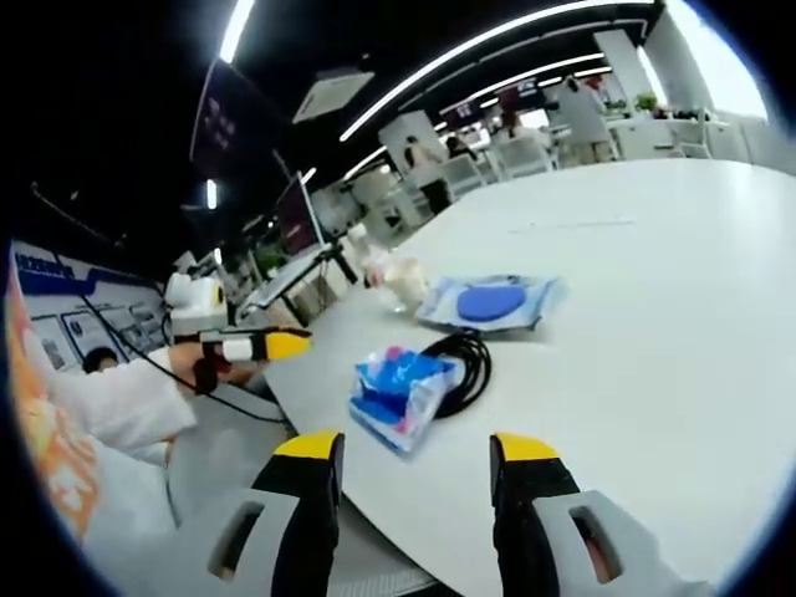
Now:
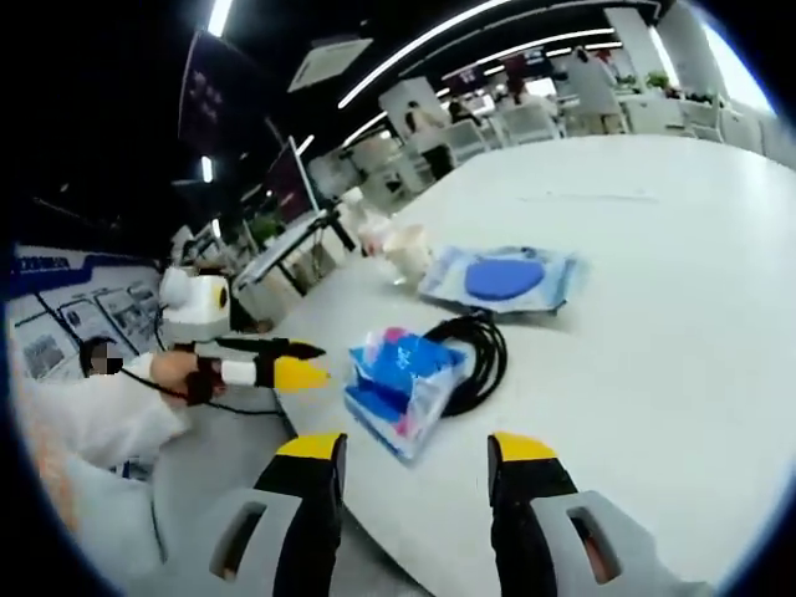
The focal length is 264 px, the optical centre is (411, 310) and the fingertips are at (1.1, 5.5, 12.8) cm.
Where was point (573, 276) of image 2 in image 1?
[549, 296]
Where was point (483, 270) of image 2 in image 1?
[472, 296]
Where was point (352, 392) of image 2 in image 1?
[357, 402]
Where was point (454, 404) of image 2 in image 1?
[445, 407]
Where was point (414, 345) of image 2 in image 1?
[412, 360]
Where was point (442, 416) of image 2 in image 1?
[435, 417]
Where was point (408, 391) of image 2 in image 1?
[406, 392]
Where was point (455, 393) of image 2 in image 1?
[446, 398]
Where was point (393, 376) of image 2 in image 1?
[394, 382]
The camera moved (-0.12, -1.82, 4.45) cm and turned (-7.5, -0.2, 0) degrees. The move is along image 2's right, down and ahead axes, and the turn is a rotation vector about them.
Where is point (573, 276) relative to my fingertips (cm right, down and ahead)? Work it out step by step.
In image 1: (549, 296)
Lens distortion: too large to triangulate
Depth by eye: about 22.9 cm
Right of the camera: about 16.5 cm
Down from the camera: about -3.4 cm
Offset = (right, down, depth) - fingertips = (16.5, -3.4, 22.9) - (1.1, 5.5, 12.8) = (15.4, -8.9, 10.1) cm
If I closed now, would that point be between the fingertips? no
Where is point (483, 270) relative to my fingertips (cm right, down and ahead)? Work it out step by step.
In image 1: (472, 296)
Lens distortion: small
Corrected for the turn = (472, 296) rotated by (7.5, 0.2, 0) degrees = (474, 261)
Shift in x = 474 - 483 = -9 px, too small to triangulate
Depth by eye: about 33.8 cm
Right of the camera: about 9.5 cm
Down from the camera: about -5.3 cm
Offset = (right, down, depth) - fingertips = (9.5, -5.3, 33.8) - (1.1, 5.5, 12.8) = (8.4, -10.8, 21.0) cm
If I closed now, would that point be between the fingertips? no
